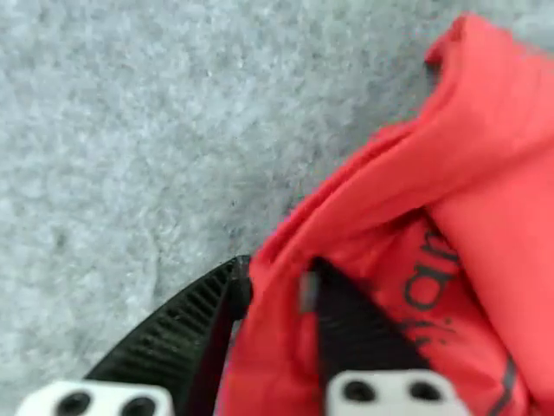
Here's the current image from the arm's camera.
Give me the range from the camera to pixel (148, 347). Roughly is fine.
9 cm
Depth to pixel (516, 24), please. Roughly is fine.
14 cm
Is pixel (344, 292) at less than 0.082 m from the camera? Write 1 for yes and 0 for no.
0
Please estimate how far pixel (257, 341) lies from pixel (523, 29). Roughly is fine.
14 cm
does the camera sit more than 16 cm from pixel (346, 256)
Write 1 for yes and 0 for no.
0
